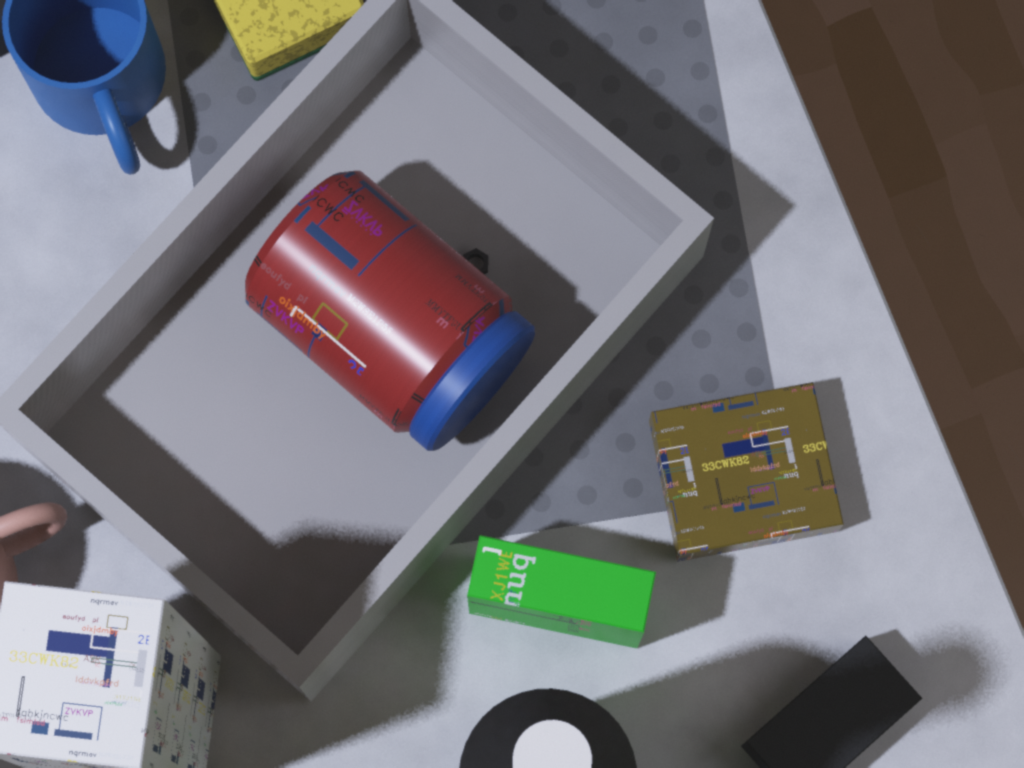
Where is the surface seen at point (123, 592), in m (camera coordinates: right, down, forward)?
(-0.193, 0.104, 1.349)

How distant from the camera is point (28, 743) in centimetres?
110.8

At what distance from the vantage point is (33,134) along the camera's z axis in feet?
4.585

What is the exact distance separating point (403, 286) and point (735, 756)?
0.933 feet

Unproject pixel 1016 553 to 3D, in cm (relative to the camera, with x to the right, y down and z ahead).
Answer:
(36.7, 12.3, 197.2)

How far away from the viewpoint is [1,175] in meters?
1.393

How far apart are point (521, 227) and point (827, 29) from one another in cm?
73.4

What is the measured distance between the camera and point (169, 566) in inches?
50.21

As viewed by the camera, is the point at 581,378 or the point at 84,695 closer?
the point at 84,695

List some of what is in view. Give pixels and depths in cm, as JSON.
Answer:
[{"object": "jar", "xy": [387, 309], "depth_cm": 128.6}, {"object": "mug", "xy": [88, 55], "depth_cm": 140.2}]

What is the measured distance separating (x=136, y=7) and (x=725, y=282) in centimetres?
33.0

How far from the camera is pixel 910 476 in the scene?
1.362 m

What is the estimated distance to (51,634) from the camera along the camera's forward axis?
1.117 m

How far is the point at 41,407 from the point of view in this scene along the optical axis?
4.335 ft

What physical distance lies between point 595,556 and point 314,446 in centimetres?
15.1

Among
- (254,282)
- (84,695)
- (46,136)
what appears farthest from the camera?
(46,136)

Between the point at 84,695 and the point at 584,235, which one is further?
the point at 584,235

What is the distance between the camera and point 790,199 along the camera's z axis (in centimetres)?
139.1
